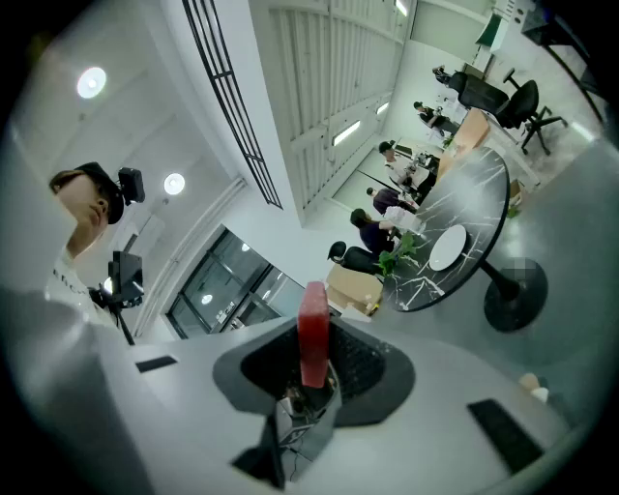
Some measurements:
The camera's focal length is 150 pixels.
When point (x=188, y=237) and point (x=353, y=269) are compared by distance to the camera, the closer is point (x=353, y=269).
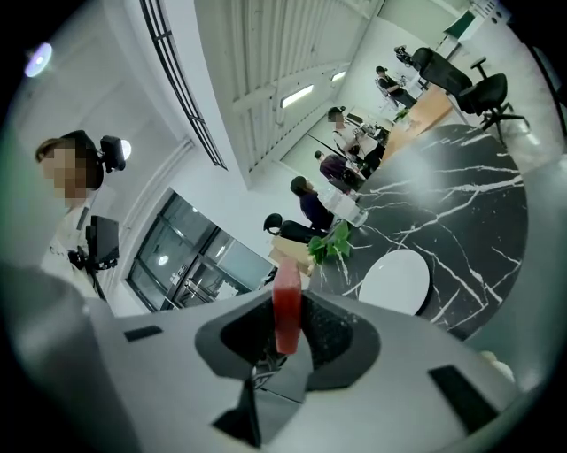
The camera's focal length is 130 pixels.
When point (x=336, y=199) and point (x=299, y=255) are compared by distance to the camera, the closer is point (x=336, y=199).
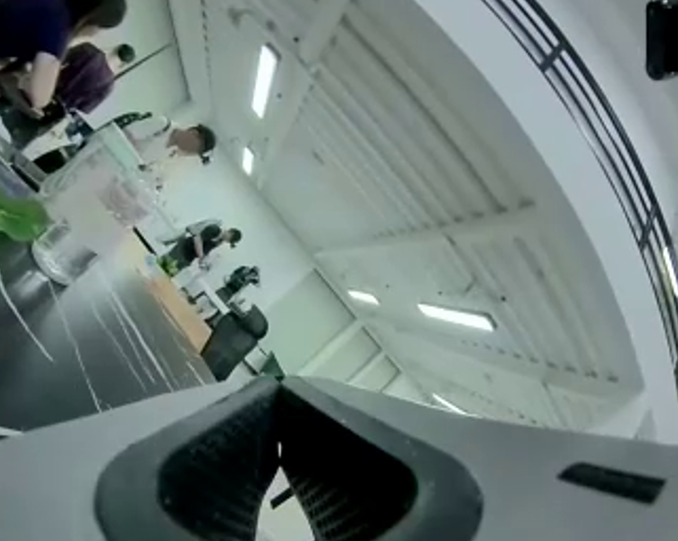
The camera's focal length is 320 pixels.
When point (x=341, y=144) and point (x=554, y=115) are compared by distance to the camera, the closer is point (x=554, y=115).
